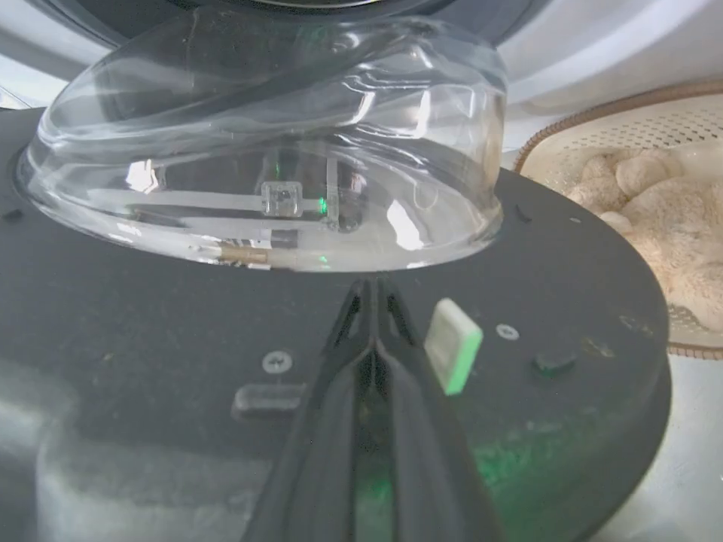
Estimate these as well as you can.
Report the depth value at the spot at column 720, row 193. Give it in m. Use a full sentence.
Looking through the camera, the spot at column 720, row 193 is about 0.35 metres away.

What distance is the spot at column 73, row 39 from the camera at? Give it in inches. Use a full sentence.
In this image, the depth of the spot at column 73, row 39 is roughly 11 inches.

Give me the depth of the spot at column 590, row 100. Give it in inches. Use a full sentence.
The spot at column 590, row 100 is at a depth of 14 inches.

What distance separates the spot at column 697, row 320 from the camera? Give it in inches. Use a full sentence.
Measured from the camera, the spot at column 697, row 320 is 14 inches away.

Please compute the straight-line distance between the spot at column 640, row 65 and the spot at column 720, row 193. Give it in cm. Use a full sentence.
As the crow flies, the spot at column 640, row 65 to the spot at column 720, row 193 is 17 centimetres.

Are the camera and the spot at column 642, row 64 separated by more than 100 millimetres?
Yes

